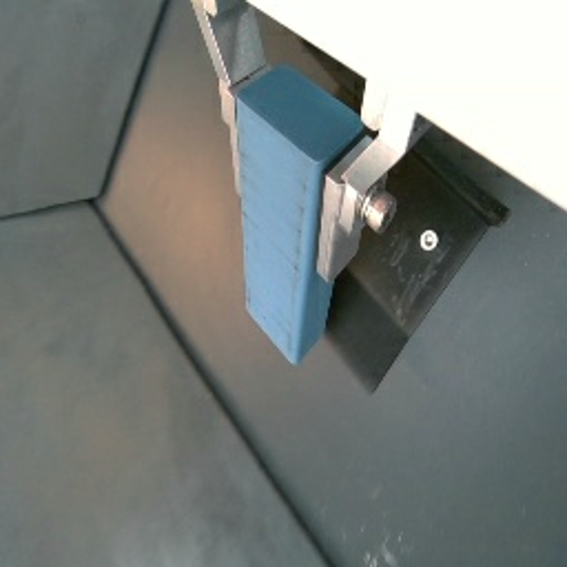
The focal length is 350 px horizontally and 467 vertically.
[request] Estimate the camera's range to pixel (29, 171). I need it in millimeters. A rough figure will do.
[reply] 351 mm
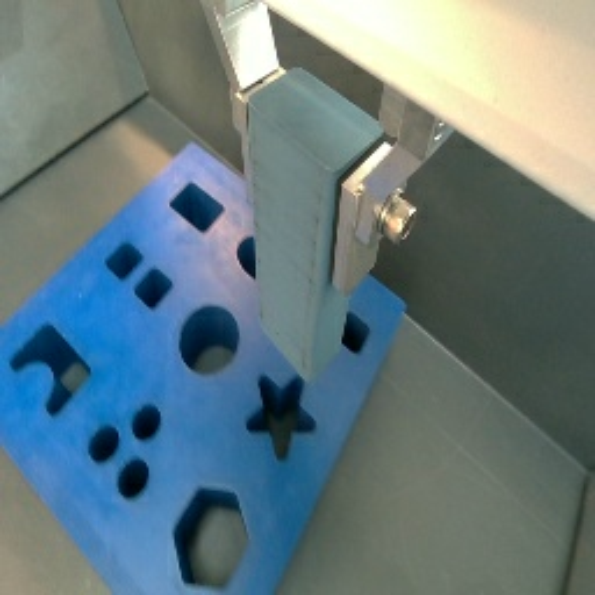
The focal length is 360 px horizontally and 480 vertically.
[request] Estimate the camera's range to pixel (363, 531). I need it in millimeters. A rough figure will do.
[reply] 262 mm
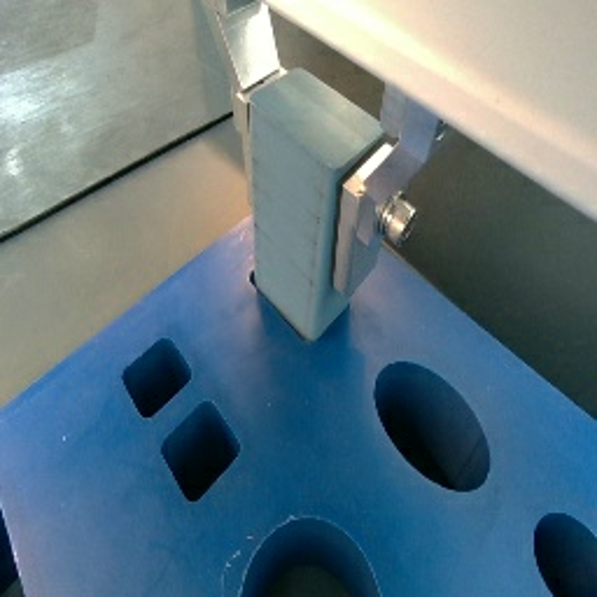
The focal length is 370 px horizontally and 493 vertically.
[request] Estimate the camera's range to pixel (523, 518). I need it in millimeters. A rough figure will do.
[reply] 116 mm
